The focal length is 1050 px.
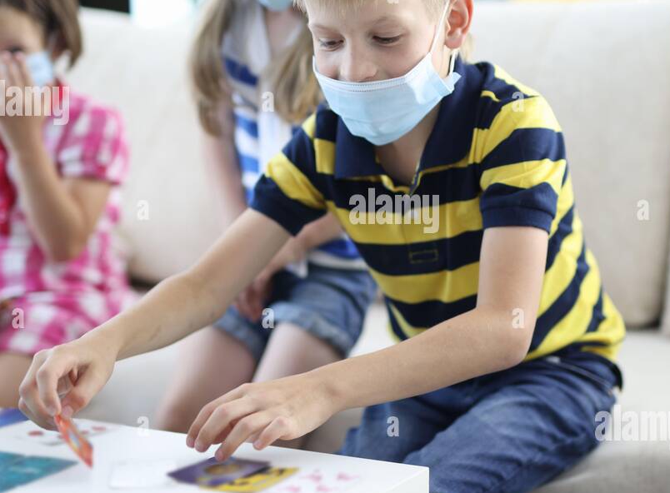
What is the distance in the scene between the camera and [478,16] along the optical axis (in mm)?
1848

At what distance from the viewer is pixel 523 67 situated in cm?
176

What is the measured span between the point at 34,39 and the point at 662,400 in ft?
3.60

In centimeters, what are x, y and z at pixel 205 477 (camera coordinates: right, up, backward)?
(-11, -19, -87)

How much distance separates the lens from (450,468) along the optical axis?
43.3 inches

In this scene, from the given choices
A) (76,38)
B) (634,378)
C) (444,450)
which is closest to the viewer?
(444,450)

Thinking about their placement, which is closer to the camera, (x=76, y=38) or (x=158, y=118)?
(x=76, y=38)

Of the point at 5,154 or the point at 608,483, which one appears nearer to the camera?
the point at 608,483

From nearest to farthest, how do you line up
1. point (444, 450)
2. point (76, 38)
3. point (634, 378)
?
1. point (444, 450)
2. point (634, 378)
3. point (76, 38)

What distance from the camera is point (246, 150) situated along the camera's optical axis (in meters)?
1.65

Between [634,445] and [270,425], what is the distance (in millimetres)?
557

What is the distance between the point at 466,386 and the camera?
1.24m

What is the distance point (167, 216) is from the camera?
6.76ft

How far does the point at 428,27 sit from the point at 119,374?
76 centimetres

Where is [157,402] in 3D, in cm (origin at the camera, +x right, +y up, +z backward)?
(-26, -23, -157)

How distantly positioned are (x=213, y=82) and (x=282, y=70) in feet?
0.50

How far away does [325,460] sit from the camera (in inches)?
35.7

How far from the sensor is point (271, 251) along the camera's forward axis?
1242mm

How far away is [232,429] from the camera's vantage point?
2.91ft

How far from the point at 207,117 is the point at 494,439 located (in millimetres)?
769

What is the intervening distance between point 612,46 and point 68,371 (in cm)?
110

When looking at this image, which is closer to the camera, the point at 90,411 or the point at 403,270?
the point at 403,270

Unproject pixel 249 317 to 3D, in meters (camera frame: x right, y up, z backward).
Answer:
(-0.13, -0.11, -1.56)
